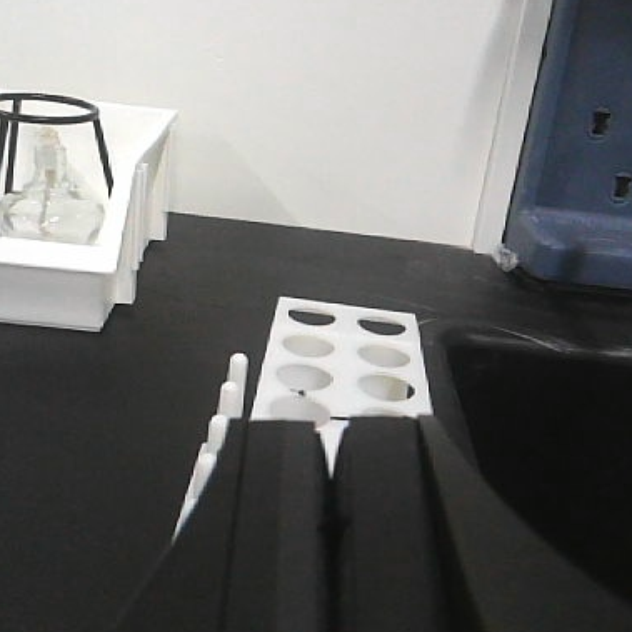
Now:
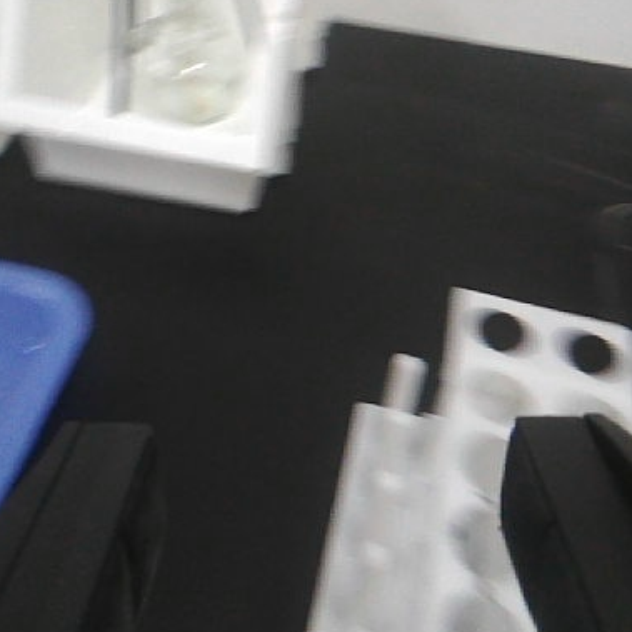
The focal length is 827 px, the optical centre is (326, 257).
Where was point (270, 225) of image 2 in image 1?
[116, 341]
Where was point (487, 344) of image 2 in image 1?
[295, 325]
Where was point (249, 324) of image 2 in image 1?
[99, 399]
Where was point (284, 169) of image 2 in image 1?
[128, 297]
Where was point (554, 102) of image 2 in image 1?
[367, 261]
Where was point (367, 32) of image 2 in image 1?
[209, 221]
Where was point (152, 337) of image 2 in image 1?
[5, 411]
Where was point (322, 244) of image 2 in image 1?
[168, 347]
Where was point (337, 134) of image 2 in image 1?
[182, 280]
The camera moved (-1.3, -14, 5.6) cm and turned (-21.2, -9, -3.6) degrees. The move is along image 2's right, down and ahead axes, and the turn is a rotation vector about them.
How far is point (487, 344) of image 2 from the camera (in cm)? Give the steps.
In image 1: (295, 325)
Lens distortion: small
Without the rotation = (295, 325) rotated by (21.2, 9, 3.6) degrees = (434, 13)
Parallax in y = 13 - 344 = -331 px
Pixels from centre = 13 - 257 = -244 px
Depth = (focal length * move down - pixels from centre * move ahead) / parallax = (827 * (-14) - (-244) * 5.6) / (-331) = (-11578 - (-1366.4)) / (-331) = -10211.6 / (-331) = 30.9 cm
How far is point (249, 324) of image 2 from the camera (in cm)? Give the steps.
In image 1: (99, 399)
Lens distortion: small
Without the rotation = (99, 399) rotated by (21.2, 9, 3.6) degrees = (235, 79)
Parallax in y = 79 - 324 = -245 px
Pixels from centre = 79 - 257 = -178 px
Depth = (focal length * move down - pixels from centre * move ahead) / parallax = (827 * (-14) - (-178) * 5.6) / (-245) = (-11578 - (-996.8)) / (-245) = -10581.2 / (-245) = 43.2 cm
